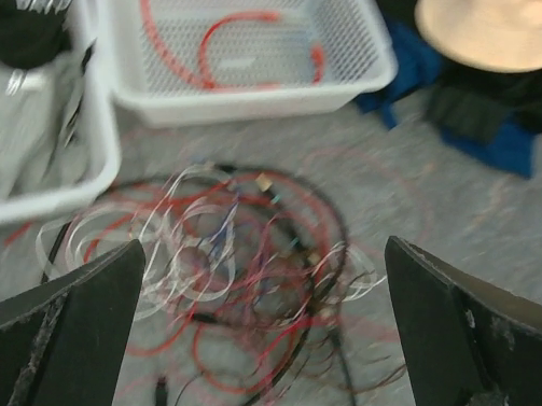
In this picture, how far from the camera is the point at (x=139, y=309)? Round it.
46 centimeters

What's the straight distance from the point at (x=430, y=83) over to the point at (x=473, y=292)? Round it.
60 centimeters

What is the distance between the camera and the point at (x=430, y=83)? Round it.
63 centimeters

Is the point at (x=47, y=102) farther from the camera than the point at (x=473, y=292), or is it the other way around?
The point at (x=47, y=102)

